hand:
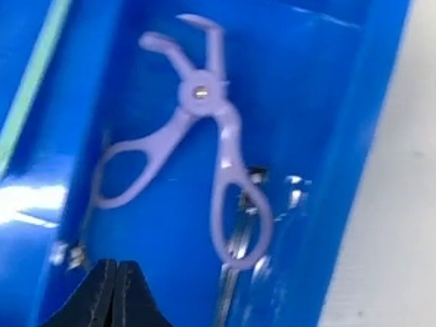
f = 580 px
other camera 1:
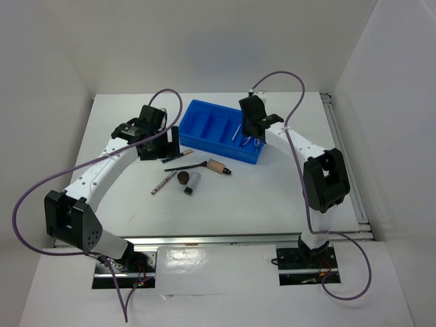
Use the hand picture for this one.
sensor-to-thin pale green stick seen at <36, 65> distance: 24.7 cm
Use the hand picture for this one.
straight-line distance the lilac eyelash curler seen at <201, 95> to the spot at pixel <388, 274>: 12.0 cm
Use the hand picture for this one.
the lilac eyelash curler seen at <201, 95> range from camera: 23.8 cm
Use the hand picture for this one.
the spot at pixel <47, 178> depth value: 25.7 cm
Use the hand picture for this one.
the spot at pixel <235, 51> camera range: 26.4 cm
